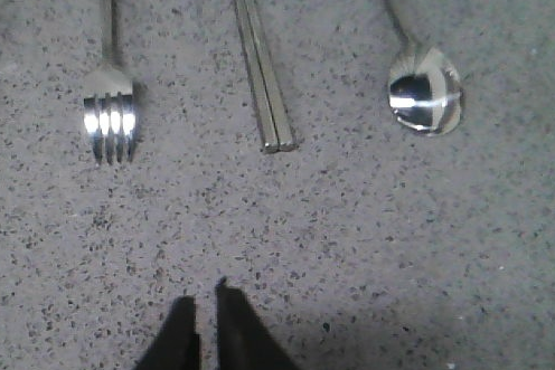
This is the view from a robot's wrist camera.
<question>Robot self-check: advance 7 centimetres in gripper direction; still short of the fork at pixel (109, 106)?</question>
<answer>yes</answer>
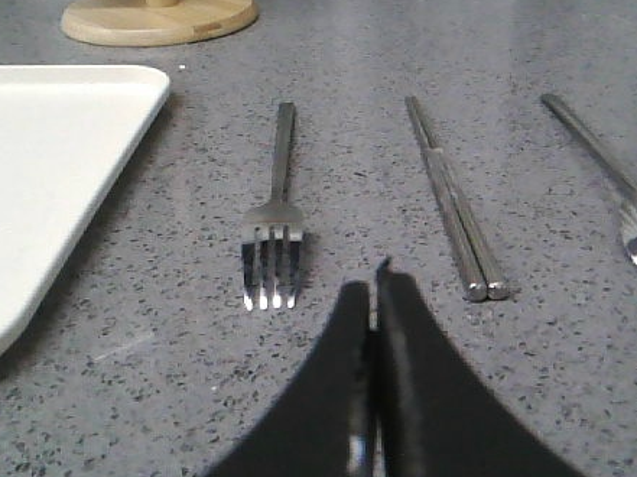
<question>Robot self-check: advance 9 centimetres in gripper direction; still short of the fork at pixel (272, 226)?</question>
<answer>yes</answer>
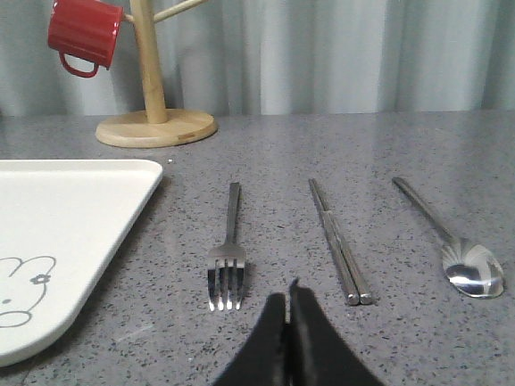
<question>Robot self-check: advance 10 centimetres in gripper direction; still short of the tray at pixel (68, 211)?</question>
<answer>yes</answer>
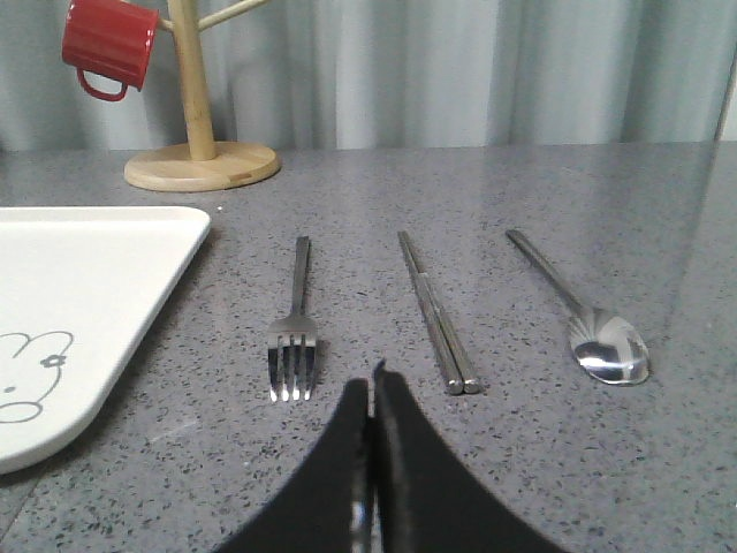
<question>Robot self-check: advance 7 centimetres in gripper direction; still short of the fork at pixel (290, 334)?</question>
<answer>yes</answer>
